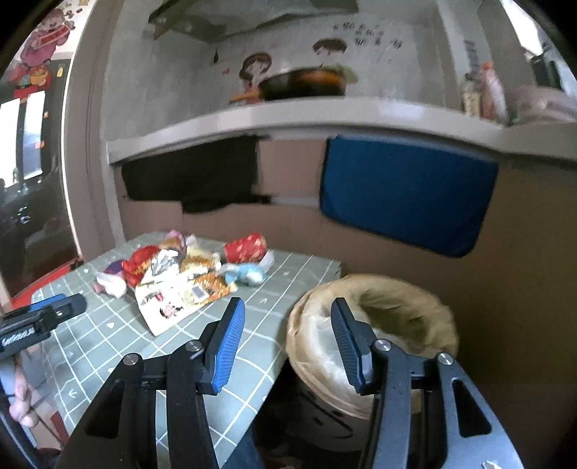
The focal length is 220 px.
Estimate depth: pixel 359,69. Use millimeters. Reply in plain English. The distance from the camera to pixel 359,69 is 727 mm.
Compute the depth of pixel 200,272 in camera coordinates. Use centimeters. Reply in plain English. The z-distance from the camera to pixel 200,272 is 36.8 cm.
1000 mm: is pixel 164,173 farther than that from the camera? no
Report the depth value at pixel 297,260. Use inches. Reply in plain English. From the lens, pixel 297,260 is about 19.6 in away.
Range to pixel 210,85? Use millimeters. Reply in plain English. Pixel 210,85 has a depth from the camera of 1003 mm.
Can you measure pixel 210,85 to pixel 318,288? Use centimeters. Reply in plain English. distance from pixel 210,85 to pixel 318,288 is roughly 130.2 cm
